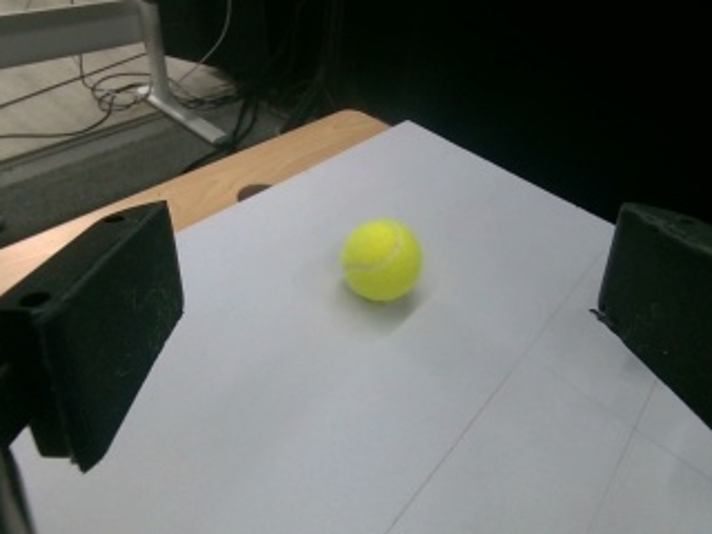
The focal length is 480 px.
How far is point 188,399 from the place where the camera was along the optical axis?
320mm

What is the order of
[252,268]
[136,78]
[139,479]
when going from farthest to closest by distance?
[136,78] > [252,268] > [139,479]

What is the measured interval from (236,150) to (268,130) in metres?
0.20

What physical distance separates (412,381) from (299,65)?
5.315 feet

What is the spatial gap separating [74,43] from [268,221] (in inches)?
61.17

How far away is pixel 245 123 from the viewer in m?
1.92

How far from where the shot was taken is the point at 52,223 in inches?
53.88

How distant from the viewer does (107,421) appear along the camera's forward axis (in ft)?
0.24

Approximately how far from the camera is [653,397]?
1.236ft

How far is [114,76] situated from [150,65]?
0.40 metres

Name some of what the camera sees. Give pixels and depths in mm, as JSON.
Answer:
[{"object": "sheet", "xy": [334, 443], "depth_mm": 312}]

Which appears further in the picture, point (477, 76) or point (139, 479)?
point (477, 76)

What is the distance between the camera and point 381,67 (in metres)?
1.53

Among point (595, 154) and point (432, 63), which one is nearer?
point (595, 154)

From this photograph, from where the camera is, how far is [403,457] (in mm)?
311

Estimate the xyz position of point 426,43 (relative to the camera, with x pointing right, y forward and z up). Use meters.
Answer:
(0.203, 1.386, 0.647)

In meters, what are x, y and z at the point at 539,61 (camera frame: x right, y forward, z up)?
(0.432, 1.124, 0.484)

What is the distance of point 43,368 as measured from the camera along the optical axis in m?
0.06
